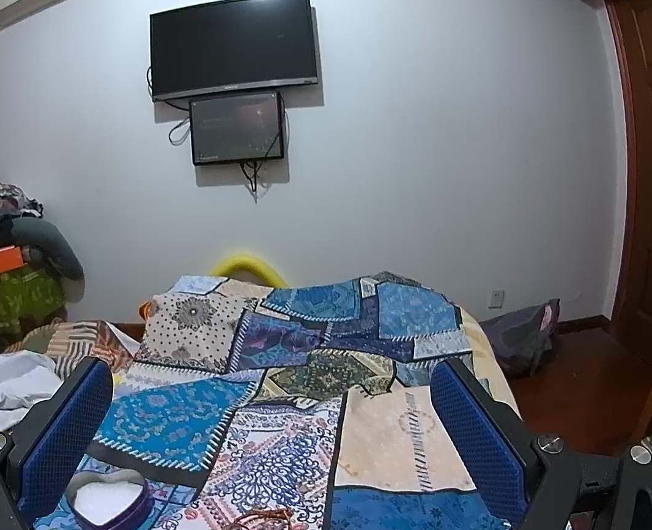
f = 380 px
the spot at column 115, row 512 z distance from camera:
0.29 m
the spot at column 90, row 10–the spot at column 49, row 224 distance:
1.15 m
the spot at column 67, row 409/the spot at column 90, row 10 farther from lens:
The spot at column 90, row 10
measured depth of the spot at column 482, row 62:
1.49 m
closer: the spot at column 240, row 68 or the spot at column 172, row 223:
The spot at column 240, row 68
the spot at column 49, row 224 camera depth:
1.43 m
